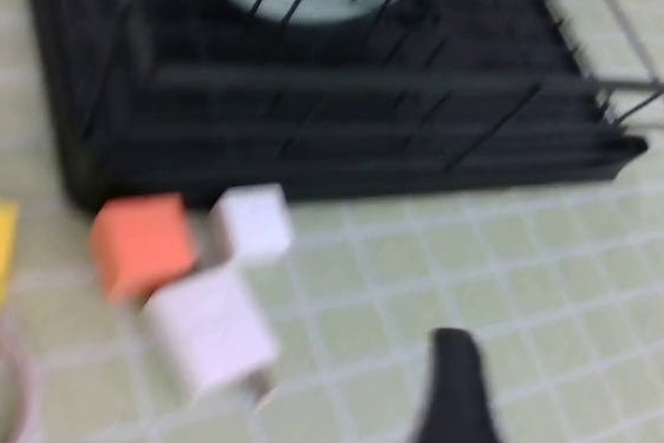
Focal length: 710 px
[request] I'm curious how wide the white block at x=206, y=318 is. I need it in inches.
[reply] 1.9 inches
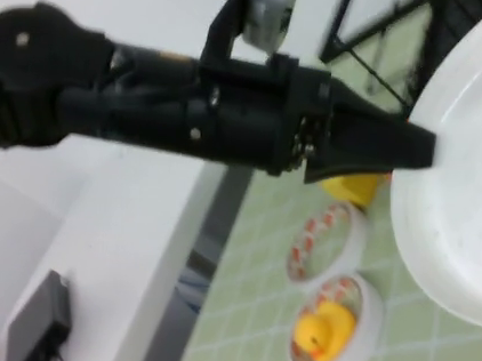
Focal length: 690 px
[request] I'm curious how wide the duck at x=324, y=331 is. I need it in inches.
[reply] 1.7 inches
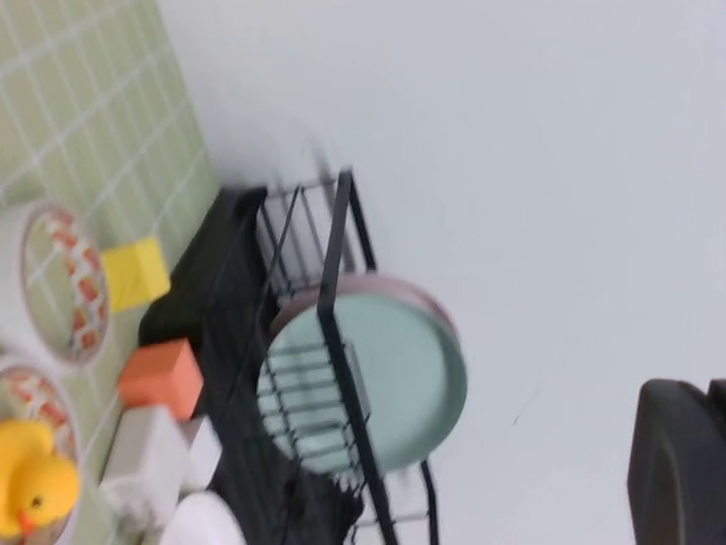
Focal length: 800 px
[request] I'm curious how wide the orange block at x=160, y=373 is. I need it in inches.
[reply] 1.9 inches
